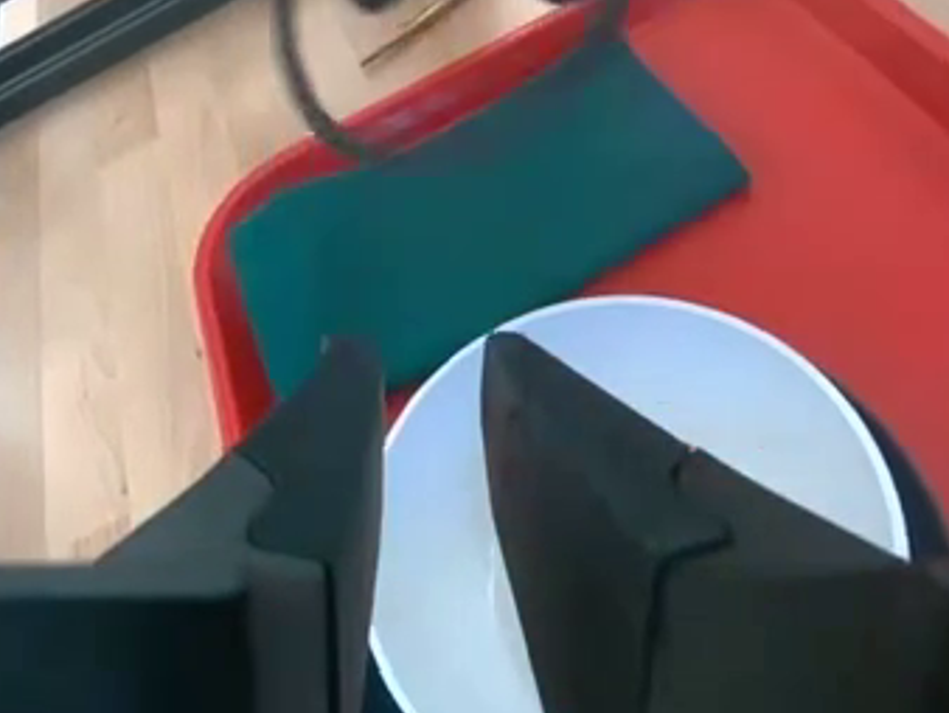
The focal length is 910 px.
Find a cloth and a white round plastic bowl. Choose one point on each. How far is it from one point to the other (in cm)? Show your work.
Cloth: at (419, 245), depth ≈ 44.5 cm
White round plastic bowl: at (700, 371), depth ≈ 28.8 cm
Gap across the image ≈ 8.7 cm
Depth gap = 44.5 - 28.8 = 15.7 cm
Straight-line distance = √(gap across the image² + depth gap²) = √(8.7² + 15.7²) = 17.9 cm
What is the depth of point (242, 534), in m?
0.061
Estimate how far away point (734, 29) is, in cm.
45.6
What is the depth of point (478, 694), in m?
0.267
